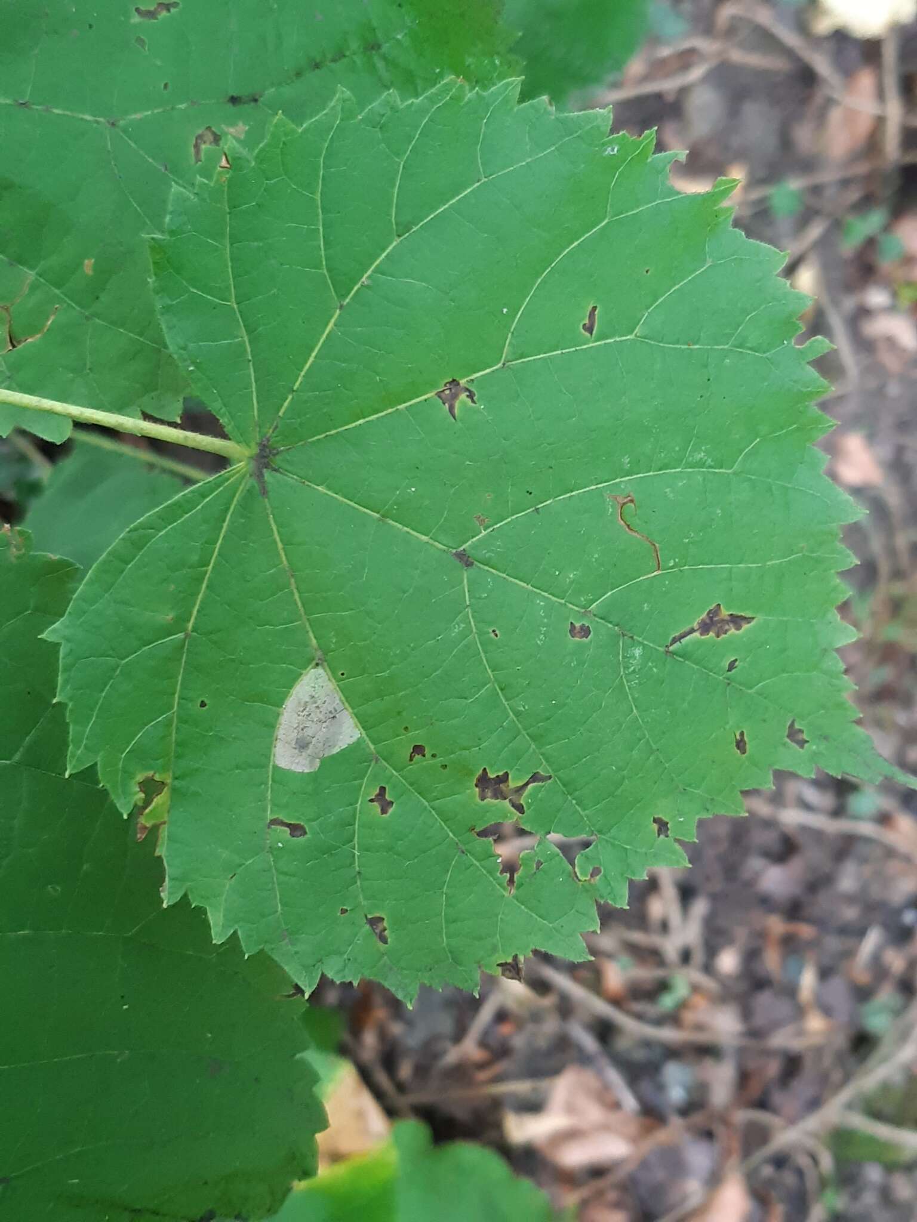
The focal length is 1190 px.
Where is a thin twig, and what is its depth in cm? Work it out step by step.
Pixel: (658, 1033)
Opposite edges: (528, 972), (822, 1042)
Size in the image = √((822 − 528)² + (1042 − 972)²) = 302 px
Real size ≈ 8.1 cm
Distance from the camera = focal length × real size / size in the image = 1190 × 8.1 / 302 = 31.9 cm
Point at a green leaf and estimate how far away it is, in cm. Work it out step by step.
Pixel: (94, 502)
Opposite edges: (32, 534), (160, 471)
Size in the image = √((160 − 32)² + (534 − 471)²) = 143 px
Real size ≈ 2.9 cm
Distance from the camera = focal length × real size / size in the image = 1190 × 2.9 / 143 = 24.1 cm
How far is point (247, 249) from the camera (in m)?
0.170
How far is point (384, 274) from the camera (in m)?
0.170
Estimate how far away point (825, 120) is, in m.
0.347
